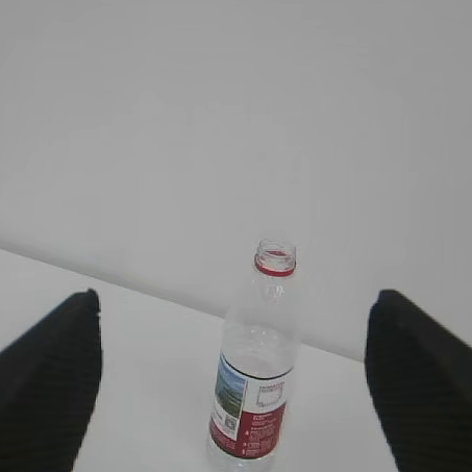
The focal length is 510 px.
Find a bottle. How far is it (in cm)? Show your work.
Location: (255, 379)
Endpoints: (220, 351), (295, 362)
Apparent size = √((295 - 220)² + (362 - 351)²) = 76 px
Real size ≈ 6.0 cm
Depth = focal length × real size / apparent size = 510 × 6.0 / 76 = 40.3 cm
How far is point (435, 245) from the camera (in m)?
0.535
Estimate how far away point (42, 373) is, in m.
0.085
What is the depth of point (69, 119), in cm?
61.8
